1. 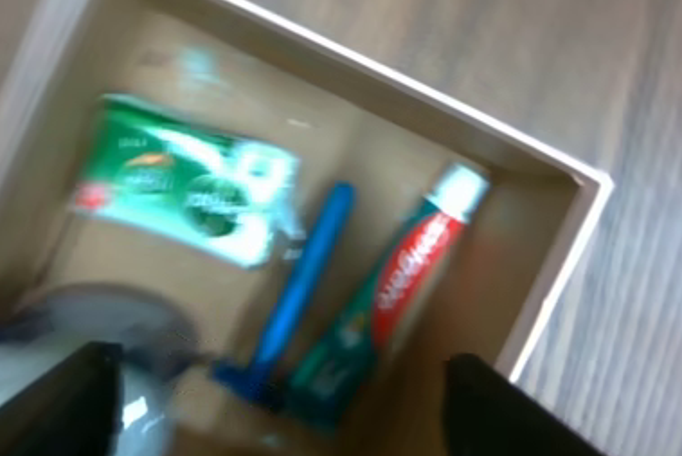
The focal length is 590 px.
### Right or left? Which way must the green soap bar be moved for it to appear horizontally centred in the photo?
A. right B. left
A.

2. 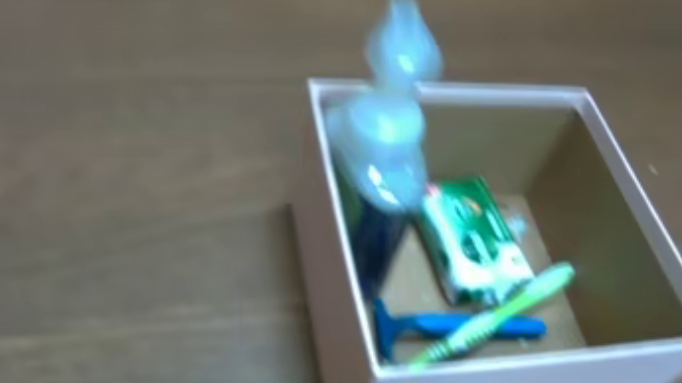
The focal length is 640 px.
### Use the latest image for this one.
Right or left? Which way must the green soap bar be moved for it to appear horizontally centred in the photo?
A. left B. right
A.

